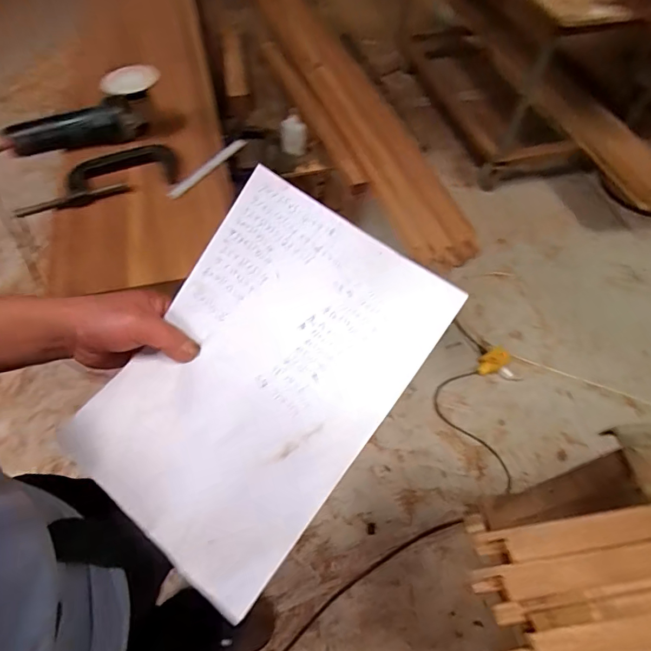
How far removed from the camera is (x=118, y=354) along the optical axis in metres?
0.38

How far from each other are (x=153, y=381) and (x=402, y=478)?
1103 millimetres

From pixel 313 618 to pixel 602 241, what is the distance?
5.706 feet

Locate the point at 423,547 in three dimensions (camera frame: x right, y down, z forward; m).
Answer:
(0.272, 0.617, 1.229)

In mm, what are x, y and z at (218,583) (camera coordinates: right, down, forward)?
(-76, 184, 313)

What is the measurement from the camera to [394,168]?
3.424 feet

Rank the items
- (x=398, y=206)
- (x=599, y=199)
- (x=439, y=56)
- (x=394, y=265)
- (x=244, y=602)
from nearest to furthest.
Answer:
(x=244, y=602) → (x=394, y=265) → (x=398, y=206) → (x=599, y=199) → (x=439, y=56)

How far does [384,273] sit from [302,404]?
0.418 feet

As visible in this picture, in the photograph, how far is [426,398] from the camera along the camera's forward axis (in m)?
1.45

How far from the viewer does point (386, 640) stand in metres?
1.12

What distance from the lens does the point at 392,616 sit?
1153 mm

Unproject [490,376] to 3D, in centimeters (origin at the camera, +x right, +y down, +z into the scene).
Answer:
(55.7, 17.1, 149.4)

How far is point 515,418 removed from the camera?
1441 mm

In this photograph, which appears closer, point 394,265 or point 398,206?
point 394,265

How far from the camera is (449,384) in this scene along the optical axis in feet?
4.83

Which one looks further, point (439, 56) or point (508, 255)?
point (439, 56)

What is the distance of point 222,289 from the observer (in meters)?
0.38

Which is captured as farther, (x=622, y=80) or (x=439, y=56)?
(x=439, y=56)

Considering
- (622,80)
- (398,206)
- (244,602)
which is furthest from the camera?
(622,80)

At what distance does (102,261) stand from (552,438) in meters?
1.38

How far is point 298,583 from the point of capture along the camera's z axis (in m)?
1.18

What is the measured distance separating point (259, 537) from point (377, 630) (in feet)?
3.43

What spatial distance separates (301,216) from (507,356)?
4.385ft
